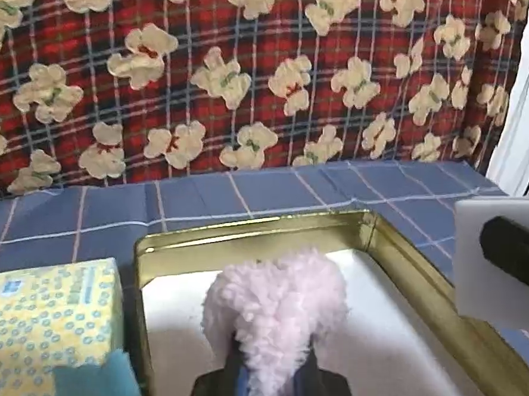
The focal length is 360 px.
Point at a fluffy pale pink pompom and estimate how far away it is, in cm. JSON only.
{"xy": [276, 314], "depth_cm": 10.4}
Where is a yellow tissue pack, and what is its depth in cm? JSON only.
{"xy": [37, 351], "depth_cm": 14.8}
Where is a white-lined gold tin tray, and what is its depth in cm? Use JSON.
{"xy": [479, 351], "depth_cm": 20.6}
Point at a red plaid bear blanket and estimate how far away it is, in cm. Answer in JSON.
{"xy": [162, 12], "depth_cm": 30.7}
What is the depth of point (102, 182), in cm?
41.1
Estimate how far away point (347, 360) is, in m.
0.227
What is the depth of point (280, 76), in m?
0.414
